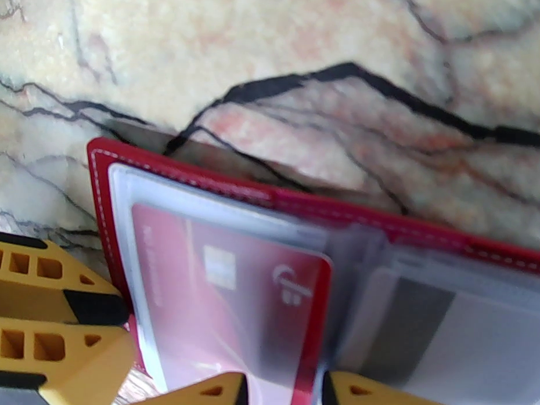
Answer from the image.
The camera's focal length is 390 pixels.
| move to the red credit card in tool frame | Left by 0.6 inches / up by 0.5 inches / forward by 0.3 inches |
